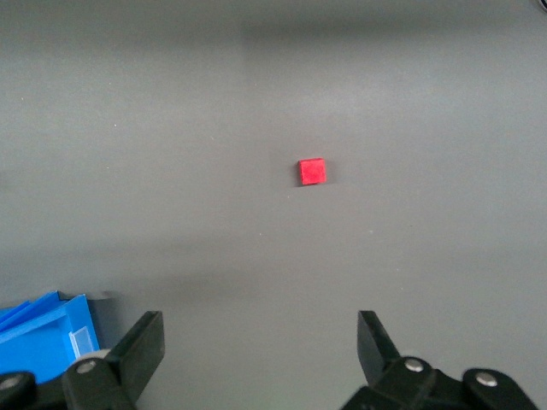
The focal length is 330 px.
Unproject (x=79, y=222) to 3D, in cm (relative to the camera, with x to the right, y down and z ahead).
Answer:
(-33.3, 2.7, 55.7)

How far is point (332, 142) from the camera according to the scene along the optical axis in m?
0.536

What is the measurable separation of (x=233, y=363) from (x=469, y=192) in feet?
1.691

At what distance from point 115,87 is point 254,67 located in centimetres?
22.0

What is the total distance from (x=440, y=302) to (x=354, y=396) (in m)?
0.591

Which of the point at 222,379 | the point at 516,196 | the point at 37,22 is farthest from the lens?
the point at 222,379

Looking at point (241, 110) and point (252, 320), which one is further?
point (252, 320)

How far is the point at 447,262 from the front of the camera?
0.577 m

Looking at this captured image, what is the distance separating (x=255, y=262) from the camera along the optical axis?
22.56 inches

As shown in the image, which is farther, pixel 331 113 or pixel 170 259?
pixel 170 259

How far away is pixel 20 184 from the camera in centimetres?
54.4

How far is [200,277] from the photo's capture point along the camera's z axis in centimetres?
57.7

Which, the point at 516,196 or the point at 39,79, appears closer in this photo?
the point at 39,79

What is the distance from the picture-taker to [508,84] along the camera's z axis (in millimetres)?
522

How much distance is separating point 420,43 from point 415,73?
4.6 centimetres

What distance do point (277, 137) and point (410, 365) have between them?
462mm

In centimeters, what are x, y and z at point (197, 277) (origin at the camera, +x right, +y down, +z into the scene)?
(-13.7, 12.4, 57.7)

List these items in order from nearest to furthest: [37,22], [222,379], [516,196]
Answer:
[37,22] → [516,196] → [222,379]

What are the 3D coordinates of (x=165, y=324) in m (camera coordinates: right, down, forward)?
(-0.199, 0.213, 0.593)

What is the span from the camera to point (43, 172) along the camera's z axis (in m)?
0.541

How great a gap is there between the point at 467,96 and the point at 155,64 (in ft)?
1.626

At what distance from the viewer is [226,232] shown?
562 mm

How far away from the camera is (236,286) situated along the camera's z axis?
0.581 m
